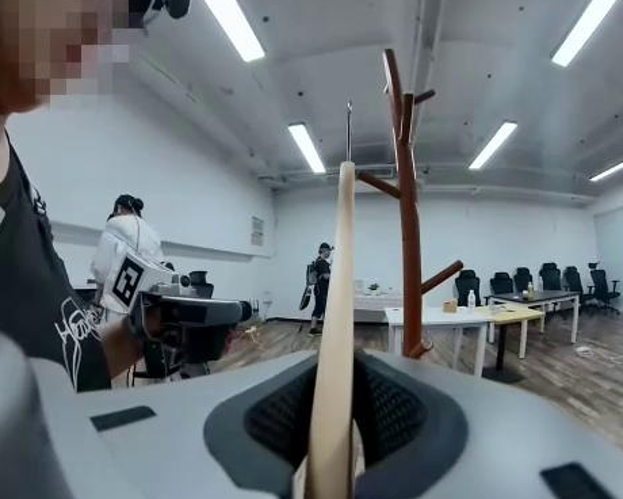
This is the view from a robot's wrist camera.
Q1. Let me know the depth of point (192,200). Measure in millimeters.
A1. approx. 2588 millimeters

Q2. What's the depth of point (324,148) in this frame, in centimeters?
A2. approx. 348.1 centimeters

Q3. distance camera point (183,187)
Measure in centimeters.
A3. approx. 241.8 centimeters

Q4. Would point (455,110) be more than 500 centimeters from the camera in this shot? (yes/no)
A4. no

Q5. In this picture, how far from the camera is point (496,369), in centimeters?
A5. approx. 142.3 centimeters

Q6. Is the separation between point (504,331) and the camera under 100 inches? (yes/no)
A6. yes

